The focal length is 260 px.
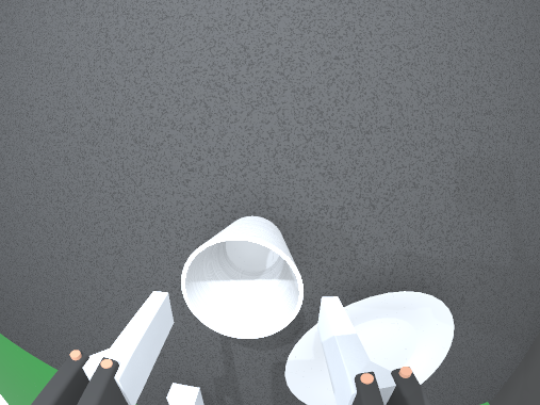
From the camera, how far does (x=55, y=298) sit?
288mm

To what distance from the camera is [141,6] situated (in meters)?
0.195

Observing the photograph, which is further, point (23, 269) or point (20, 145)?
point (23, 269)

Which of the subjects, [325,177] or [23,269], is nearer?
[325,177]

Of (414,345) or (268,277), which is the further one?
(414,345)

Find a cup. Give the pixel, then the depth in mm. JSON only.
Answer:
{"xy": [244, 280], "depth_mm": 236}

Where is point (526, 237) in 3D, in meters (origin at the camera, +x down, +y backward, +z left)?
(0.044, -0.234, -0.352)

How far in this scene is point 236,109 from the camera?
0.220 meters

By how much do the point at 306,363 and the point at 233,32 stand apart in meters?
0.362

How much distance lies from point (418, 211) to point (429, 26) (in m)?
0.193

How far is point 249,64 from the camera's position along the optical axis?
21.0 centimetres

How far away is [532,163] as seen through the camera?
21.2 centimetres

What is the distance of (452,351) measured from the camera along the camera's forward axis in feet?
0.915

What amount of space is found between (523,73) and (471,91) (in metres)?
0.113

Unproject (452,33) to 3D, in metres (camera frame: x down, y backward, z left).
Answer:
(-0.177, -0.187, -0.192)

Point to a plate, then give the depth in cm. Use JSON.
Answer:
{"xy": [383, 338], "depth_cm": 26.8}

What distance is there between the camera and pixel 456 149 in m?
0.217

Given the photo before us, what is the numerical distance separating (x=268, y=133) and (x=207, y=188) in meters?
0.075

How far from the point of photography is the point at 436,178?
225 millimetres
